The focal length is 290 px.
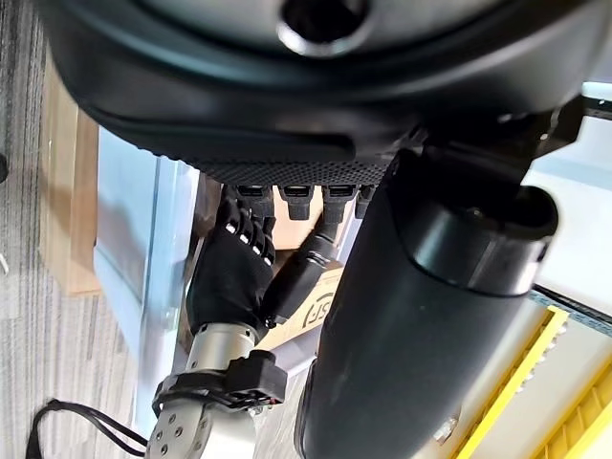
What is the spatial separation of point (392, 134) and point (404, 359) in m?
0.049

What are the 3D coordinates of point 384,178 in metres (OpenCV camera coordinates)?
(0.014, -0.014, 0.063)

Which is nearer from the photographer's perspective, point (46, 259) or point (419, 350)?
point (419, 350)

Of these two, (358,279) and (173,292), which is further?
(173,292)

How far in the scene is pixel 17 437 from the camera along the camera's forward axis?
663mm

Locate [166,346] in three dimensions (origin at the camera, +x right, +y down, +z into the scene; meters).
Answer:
(-0.136, 0.093, 0.262)

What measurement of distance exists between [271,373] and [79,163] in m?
0.408

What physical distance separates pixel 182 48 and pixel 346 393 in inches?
3.20

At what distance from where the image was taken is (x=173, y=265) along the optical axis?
0.235 m

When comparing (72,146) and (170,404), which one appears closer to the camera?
(170,404)

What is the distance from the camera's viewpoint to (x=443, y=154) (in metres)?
0.052

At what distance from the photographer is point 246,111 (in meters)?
0.048

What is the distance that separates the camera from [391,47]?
0.038 meters

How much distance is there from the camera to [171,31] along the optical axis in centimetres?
3.7

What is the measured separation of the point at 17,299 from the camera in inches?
21.90

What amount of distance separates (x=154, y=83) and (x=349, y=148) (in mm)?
34

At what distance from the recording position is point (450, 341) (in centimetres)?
6.1

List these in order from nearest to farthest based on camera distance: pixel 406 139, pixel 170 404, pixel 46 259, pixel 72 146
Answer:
pixel 406 139, pixel 170 404, pixel 72 146, pixel 46 259

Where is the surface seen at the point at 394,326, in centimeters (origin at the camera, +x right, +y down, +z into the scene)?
(1.6, 1.8, 6.3)

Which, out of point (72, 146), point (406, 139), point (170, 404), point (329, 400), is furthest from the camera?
point (72, 146)

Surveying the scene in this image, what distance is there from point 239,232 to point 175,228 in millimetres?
50

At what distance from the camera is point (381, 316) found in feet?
0.208

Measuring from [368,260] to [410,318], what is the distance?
0.015 metres
